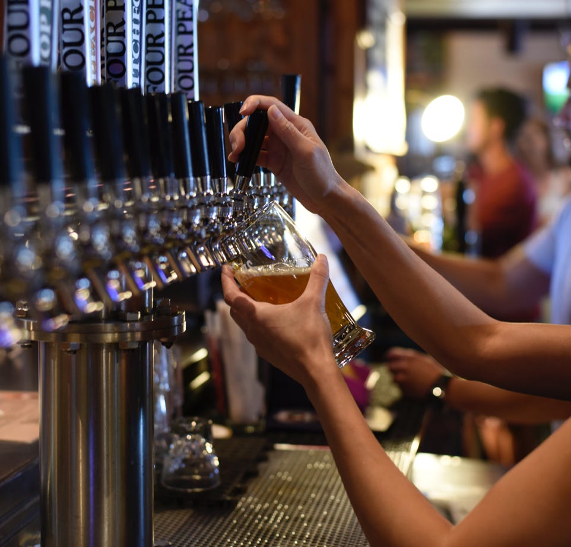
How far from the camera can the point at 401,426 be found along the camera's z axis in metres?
1.95

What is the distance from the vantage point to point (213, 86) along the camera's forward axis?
4.07 metres

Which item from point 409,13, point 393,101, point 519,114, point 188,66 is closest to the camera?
point 188,66

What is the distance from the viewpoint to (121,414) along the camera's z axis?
3.16ft

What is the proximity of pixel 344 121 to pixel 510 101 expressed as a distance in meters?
2.23

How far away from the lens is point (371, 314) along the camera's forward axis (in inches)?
148

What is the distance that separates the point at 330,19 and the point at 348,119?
0.54 m

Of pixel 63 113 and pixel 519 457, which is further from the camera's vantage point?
pixel 519 457

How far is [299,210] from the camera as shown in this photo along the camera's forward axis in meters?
2.35

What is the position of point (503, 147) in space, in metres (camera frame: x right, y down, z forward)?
(1.67, -0.96, 5.88)

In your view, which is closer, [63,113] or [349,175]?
[63,113]

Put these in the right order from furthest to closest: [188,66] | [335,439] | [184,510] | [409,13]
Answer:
[409,13]
[184,510]
[188,66]
[335,439]

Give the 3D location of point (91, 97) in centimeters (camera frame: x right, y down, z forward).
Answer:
(-19, -17, 76)

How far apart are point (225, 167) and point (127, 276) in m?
0.27

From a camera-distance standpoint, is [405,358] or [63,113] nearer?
[63,113]

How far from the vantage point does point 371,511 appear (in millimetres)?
944

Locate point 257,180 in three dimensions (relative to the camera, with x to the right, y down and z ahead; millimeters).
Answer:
(-45, -147, 1219)

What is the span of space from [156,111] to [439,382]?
1467 millimetres

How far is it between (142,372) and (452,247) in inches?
161

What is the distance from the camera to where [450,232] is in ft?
16.7

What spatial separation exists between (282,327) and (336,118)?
3403mm

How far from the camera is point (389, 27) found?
676cm

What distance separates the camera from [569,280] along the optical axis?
88.4 inches
